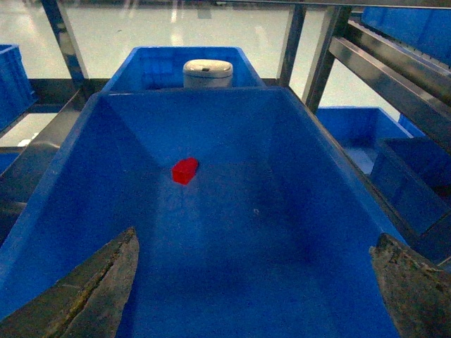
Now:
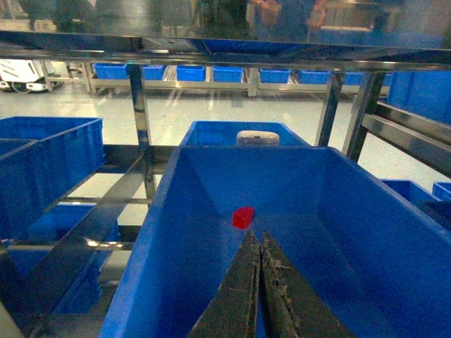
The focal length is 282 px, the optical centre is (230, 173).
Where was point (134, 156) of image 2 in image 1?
[72, 91]
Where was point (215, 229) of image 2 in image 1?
[153, 187]
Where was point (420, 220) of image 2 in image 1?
[357, 197]
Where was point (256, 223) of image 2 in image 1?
[201, 176]
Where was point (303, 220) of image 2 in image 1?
[252, 170]
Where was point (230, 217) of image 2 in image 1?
[170, 170]
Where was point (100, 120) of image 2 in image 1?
[16, 47]
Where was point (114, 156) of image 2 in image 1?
[48, 92]
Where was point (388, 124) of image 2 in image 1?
[356, 53]
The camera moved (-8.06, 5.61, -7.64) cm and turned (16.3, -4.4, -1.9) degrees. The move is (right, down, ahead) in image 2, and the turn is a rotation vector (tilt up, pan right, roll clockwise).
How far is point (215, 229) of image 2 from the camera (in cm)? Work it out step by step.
In image 1: (153, 187)
Lens distortion: small
Without the rotation = (153, 187) rotated by (-16.3, 4.4, 1.9) degrees = (171, 267)
Disparity in x = 171 - 215 = -44 px
Pixels from centre = 171 - 230 = -59 px
Depth = (focal length * move right - pixels from centre * move ahead) / disparity = (282 * (-8.06) - (-59) * (-7.64)) / (-44) = (-2272.92 - 450.76) / (-44) = -2723.68 / (-44) = 61.9 cm
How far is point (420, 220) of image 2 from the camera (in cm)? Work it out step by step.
In image 1: (357, 197)
Lens distortion: small
Without the rotation = (357, 197) rotated by (-16.3, 4.4, 1.9) degrees = (392, 290)
Disparity in y = 290 - 220 = 70 px
Pixels from centre = 290 - 173 = 117 px
Depth = (focal length * move down - pixels from centre * move ahead) / disparity = (282 * 5.61 - 117 * (-7.64)) / 70 = (1582.02 - (-893.88)) / 70 = 2475.9 / 70 = 35.4 cm
